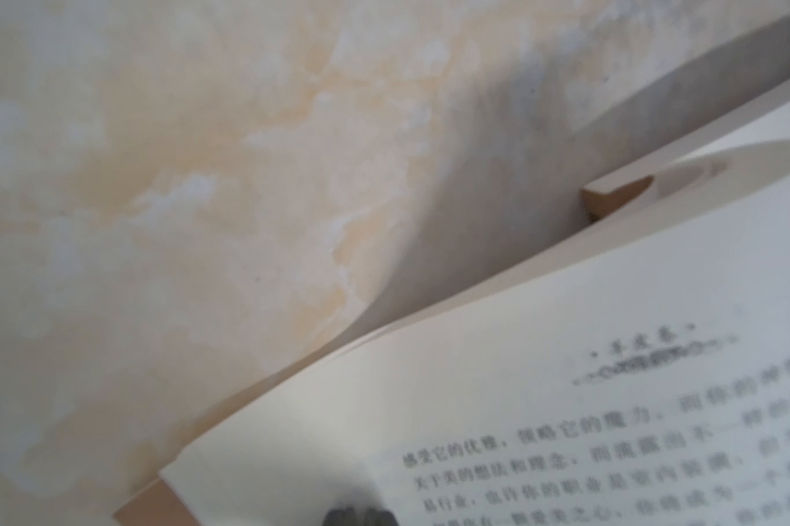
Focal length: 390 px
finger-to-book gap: 0.061 meters.
